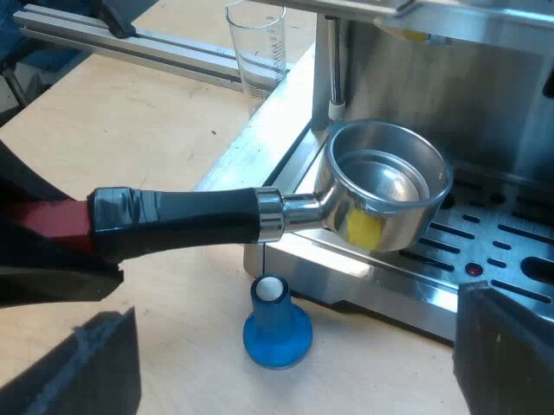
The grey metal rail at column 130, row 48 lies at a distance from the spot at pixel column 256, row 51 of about 22.1 cm.
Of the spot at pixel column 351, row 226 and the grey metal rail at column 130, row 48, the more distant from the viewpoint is the grey metal rail at column 130, row 48.
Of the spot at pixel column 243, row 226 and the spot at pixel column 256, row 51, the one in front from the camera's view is the spot at pixel column 243, row 226.
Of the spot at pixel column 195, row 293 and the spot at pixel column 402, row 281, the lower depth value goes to the spot at pixel column 402, row 281.
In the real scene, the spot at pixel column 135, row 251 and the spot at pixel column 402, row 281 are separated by 18.9 cm, point to point.
